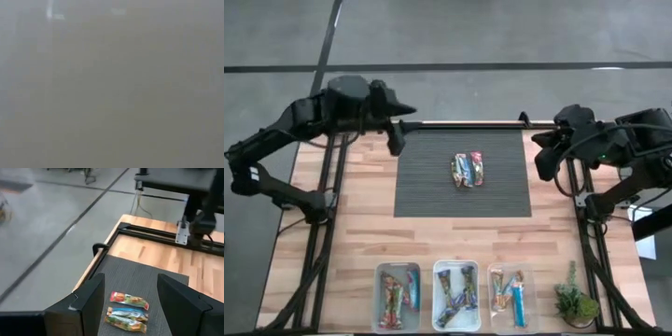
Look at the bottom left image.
<question>Say whether the bars at (127, 312) is less than 30 cm from the pincer tips. Reply YES or NO.</question>
<answer>NO</answer>
